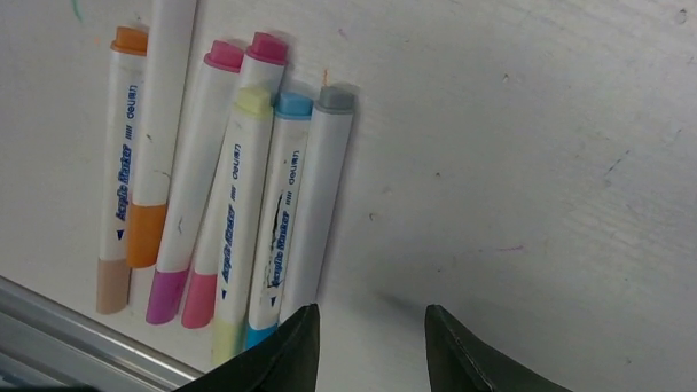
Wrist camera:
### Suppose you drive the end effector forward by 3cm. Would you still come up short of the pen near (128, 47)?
Yep.

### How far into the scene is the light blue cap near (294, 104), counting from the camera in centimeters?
14.4cm.

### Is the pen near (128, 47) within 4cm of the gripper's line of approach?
Nope.

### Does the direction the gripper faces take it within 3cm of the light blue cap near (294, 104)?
Nope.

